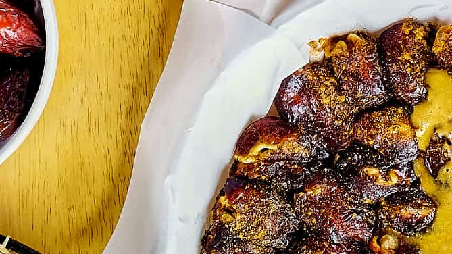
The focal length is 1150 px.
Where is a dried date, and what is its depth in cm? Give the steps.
Location: (277, 153)
Edge pixels: (235, 149), (327, 157)
Size in pixels = sqrt((327 - 235)^2 + (157 - 149)^2) = 92 px
Physical size: about 4.4 cm
Depth = focal length * physical size / size in pixels = 1150 * 4.4 / 92 = 55.0 cm
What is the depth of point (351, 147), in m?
0.552
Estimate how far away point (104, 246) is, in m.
0.562
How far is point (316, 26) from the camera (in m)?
0.546
